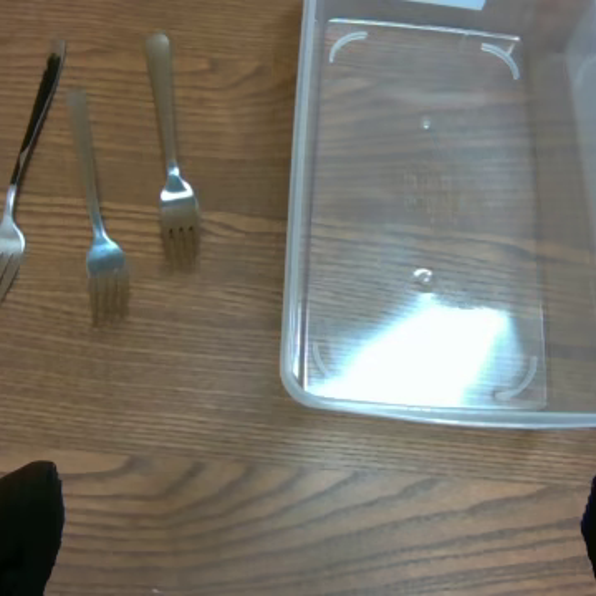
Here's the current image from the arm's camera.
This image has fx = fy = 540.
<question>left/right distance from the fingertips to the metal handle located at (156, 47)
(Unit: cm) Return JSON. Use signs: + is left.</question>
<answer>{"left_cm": 12.5}</answer>
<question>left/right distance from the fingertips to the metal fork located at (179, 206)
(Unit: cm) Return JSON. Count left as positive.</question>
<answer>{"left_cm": 9.7}</answer>
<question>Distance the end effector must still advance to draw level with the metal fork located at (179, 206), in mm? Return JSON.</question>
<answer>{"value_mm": 277}</answer>
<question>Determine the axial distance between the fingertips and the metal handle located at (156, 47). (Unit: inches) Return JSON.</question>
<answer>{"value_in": 14.3}</answer>
